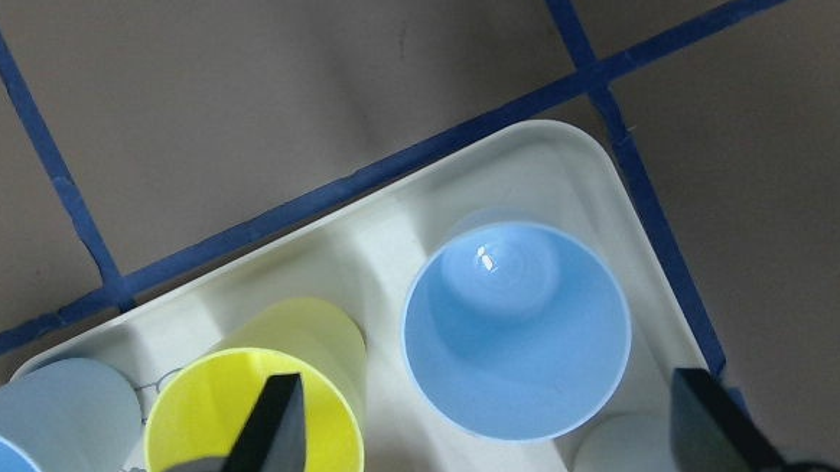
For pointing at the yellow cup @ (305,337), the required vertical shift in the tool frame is down.
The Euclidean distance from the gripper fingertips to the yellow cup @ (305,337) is 0.107m.
